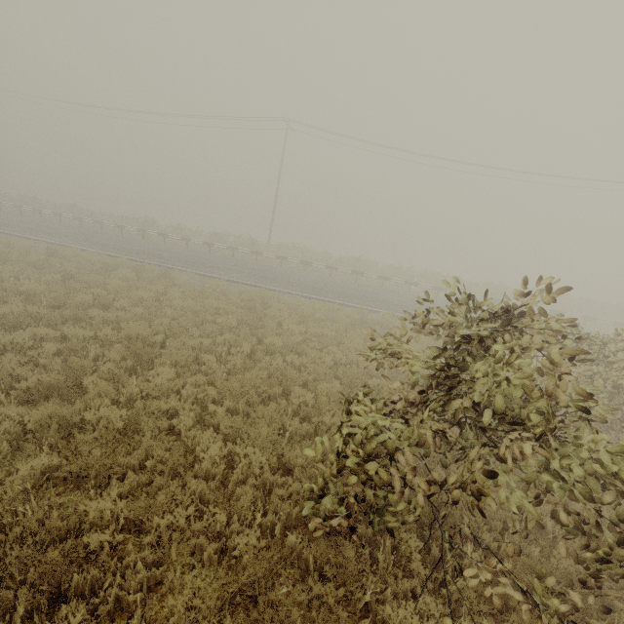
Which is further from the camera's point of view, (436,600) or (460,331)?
(436,600)

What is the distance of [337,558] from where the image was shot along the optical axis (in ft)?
12.1

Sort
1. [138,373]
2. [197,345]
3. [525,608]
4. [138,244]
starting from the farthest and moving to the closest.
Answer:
[138,244] > [197,345] > [138,373] > [525,608]

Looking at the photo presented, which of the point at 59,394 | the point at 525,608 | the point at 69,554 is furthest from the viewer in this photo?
the point at 59,394

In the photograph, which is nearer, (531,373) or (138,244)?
(531,373)

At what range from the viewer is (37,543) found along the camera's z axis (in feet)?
12.2

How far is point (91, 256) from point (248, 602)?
17.0m

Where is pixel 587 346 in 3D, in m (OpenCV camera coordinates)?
(6.92, 0.87, 7.84)

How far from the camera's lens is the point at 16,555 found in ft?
10.1

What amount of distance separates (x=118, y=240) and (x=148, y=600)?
24421mm

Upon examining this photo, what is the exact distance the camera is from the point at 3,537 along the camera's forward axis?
331 cm

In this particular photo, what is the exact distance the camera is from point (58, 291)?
997cm

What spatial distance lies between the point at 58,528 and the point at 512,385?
5217 mm

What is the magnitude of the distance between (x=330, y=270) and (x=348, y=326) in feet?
48.3

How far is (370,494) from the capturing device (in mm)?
3848

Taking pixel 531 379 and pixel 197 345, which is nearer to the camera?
pixel 531 379

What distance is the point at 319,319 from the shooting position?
13148 millimetres

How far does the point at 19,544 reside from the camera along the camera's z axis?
3389 millimetres

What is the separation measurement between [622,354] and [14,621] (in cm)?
1076

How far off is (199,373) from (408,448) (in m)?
5.16
